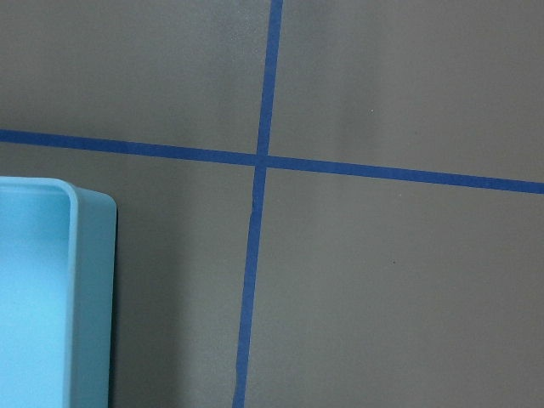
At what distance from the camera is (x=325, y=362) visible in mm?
352

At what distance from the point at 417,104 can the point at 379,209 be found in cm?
10.0

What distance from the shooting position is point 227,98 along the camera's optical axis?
33.9cm

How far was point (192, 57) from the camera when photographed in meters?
0.336

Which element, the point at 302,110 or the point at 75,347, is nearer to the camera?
the point at 75,347

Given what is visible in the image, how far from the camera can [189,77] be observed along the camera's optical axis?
0.336 metres

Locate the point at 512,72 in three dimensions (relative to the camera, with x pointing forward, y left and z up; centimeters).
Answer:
(35.7, -21.9, 11.9)

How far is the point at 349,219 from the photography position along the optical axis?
350 millimetres

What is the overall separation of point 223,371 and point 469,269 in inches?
9.47

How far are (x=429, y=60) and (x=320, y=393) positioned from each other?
1.032 feet

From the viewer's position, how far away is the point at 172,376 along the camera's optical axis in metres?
0.342

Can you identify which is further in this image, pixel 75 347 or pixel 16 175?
pixel 16 175

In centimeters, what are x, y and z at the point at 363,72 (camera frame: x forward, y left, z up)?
(34.7, -8.1, 11.5)

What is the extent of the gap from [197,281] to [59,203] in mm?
132

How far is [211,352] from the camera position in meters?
0.344

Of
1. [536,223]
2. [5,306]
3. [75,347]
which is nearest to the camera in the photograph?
[75,347]

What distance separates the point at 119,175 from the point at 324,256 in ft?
0.626

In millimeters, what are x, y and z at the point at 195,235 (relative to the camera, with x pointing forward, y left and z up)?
(340, 67, -29)

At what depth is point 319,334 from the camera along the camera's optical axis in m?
0.350

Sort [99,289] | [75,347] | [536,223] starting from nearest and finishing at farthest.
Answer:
[75,347] → [99,289] → [536,223]

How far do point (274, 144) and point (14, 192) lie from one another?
221 millimetres

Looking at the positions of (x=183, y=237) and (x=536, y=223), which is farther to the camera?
(x=536, y=223)

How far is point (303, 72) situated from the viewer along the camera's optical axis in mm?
343
